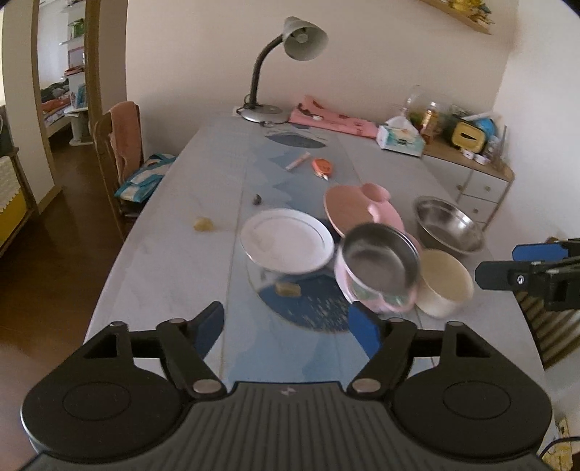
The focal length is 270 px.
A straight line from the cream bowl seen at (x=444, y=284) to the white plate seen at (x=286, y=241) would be 28.8 centimetres long.
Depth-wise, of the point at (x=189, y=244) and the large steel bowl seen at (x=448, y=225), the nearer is the point at (x=189, y=244).
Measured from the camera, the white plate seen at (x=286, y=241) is 46.6 centimetres away.
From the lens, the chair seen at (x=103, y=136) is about 77.0 centimetres away.
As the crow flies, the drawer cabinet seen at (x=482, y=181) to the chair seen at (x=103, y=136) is 158.6 centimetres.
